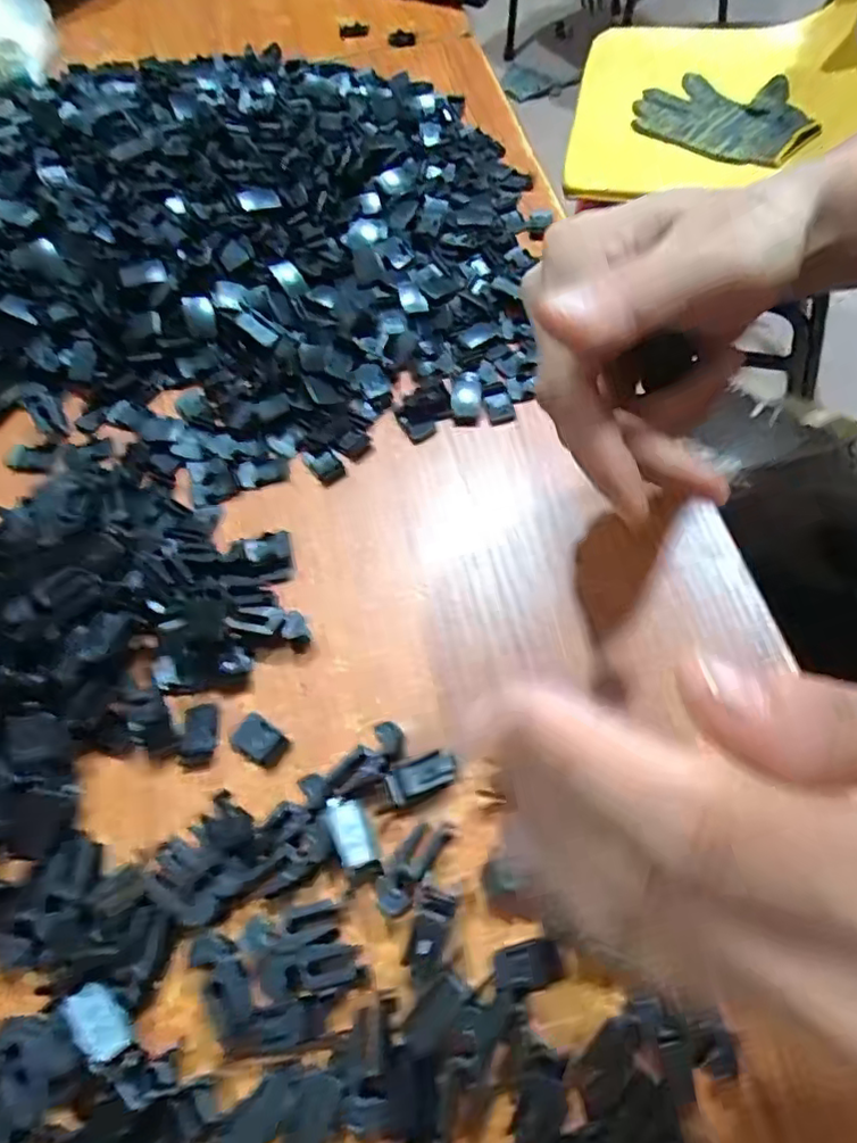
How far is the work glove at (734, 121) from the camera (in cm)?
75.1
